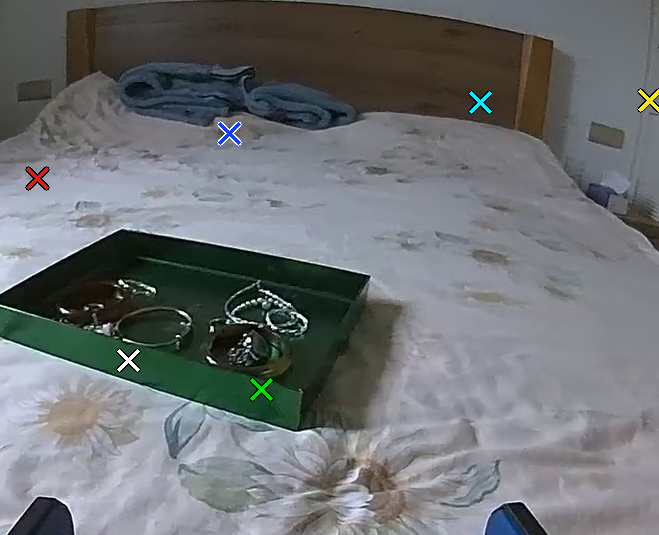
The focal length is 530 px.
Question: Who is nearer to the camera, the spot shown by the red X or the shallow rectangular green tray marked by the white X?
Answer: the shallow rectangular green tray marked by the white X

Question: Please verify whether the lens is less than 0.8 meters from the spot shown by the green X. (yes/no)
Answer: yes

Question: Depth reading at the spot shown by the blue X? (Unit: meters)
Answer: approx. 1.56 meters

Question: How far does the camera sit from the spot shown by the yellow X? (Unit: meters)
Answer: approx. 1.89 meters

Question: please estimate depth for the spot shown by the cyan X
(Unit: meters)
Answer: approx. 1.88 meters

